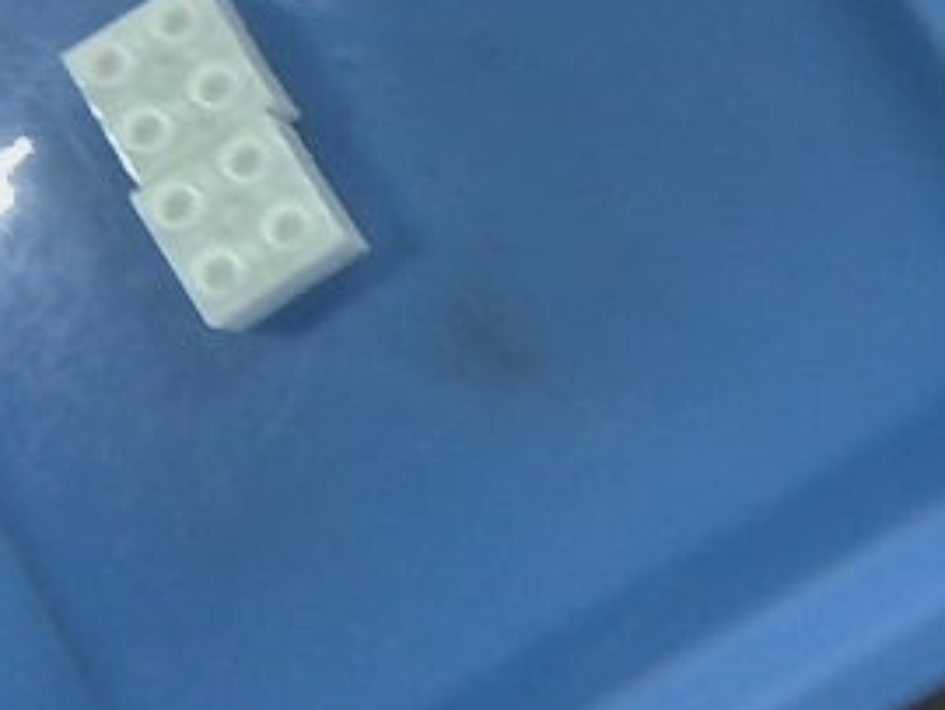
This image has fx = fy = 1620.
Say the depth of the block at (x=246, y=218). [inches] 12 in
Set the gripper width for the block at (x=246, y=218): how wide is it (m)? 0.03 m
